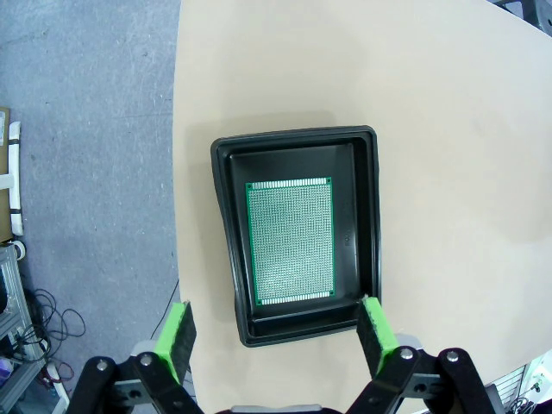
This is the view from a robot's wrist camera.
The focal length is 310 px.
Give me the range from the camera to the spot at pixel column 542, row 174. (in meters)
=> 0.331 m.
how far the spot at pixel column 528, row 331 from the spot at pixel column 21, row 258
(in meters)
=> About 1.668 m, straight-line.
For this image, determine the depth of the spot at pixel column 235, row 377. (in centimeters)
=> Somewhere near 30.8 cm.
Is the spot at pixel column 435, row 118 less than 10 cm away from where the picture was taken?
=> Nope
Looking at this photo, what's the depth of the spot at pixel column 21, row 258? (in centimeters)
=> 101.3 cm from the camera.
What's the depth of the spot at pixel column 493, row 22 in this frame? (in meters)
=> Looks like 0.284 m.
